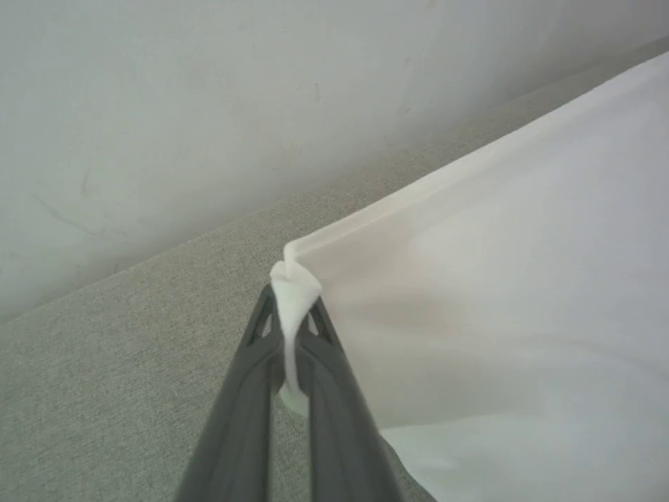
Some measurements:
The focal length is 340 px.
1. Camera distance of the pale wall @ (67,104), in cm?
It's roughly 25.6 cm from the lens.
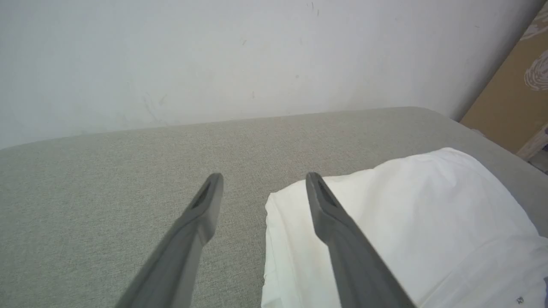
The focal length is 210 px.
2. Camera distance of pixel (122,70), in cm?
It's roughly 46.3 cm from the lens.
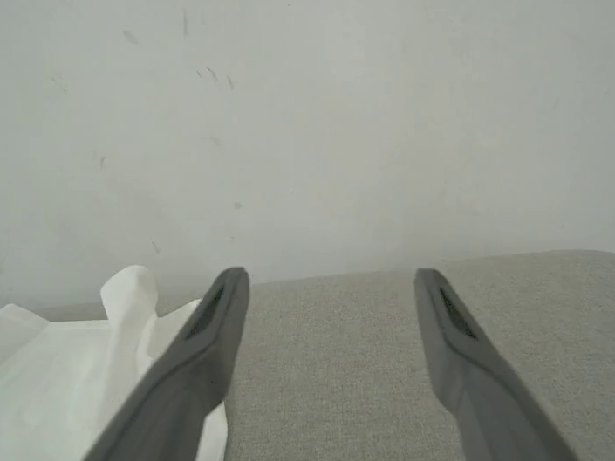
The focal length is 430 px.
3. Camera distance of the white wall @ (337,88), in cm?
It's roughly 51.5 cm from the lens.
